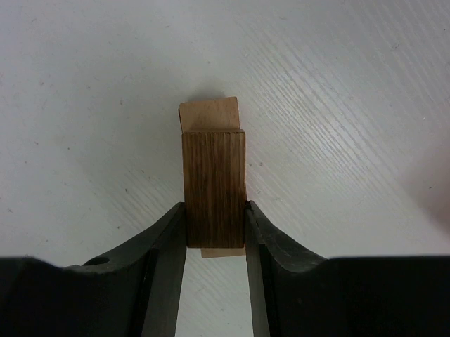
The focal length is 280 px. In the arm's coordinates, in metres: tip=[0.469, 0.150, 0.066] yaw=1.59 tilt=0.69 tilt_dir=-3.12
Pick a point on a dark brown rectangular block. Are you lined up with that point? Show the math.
Dark brown rectangular block: pixel (213, 154)
Where the gripper would land, going straight down: (216, 206)
Gap right in the picture ≈ 0.000 m
Gap up in the picture ≈ 0.030 m
Picture right, in the arm's axes = (cos(yaw), sin(yaw)) = (cos(1.59), sin(1.59)) = (-0.019, 1.000)
Picture up, in the arm's axes = (-sin(yaw), cos(yaw)) = (-1.000, -0.019)
Move = gap right × picture right + gap up × picture up = 0.000 × (-0.019, 1.000) + 0.030 × (-1.000, -0.019) = (-0.030, -0.001) m
New position = tip + move = (0.469, 0.150) + (-0.030, -0.001) = (0.439, 0.149) m
Distance to move = √((-0.030)² + (-0.001)²) = 0.030 m
Lined up (within 0.02 m)? 0.030 ≥ 0.02, so no
